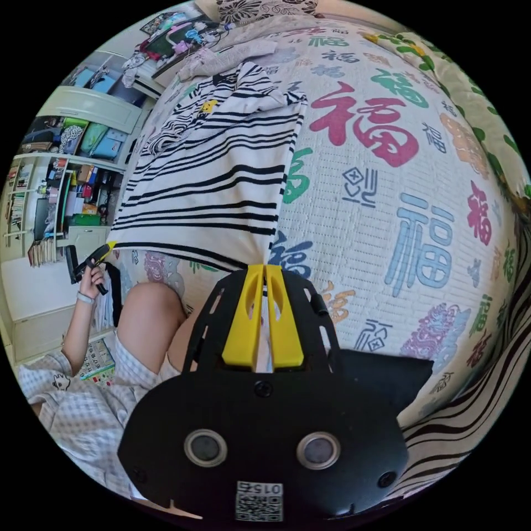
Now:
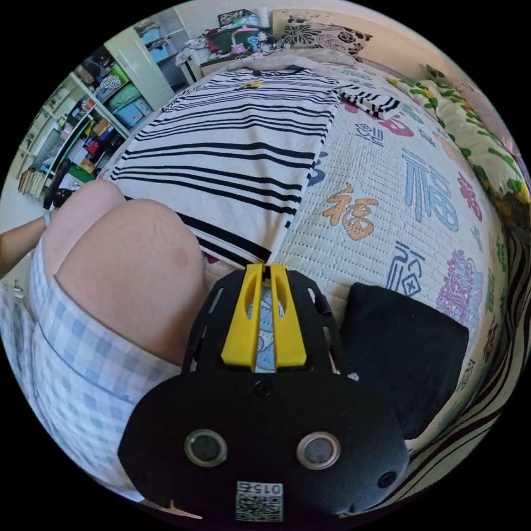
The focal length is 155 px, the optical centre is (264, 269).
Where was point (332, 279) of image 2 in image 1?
hidden
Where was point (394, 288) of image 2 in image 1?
[361, 347]
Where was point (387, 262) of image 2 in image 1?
[357, 334]
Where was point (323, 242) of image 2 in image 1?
hidden
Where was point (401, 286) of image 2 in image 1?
[367, 346]
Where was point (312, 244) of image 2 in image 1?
hidden
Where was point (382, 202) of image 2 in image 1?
[359, 290]
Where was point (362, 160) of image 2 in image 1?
[347, 244]
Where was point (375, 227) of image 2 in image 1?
[349, 313]
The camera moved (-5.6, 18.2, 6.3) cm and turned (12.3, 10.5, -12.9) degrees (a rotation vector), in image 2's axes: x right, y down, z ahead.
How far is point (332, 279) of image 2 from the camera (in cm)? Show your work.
In image 1: hidden, so can't triangulate
Depth ≈ 14.8 cm
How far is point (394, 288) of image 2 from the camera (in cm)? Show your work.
In image 1: (361, 347)
Lens distortion: too large to triangulate
Depth ≈ 13.4 cm
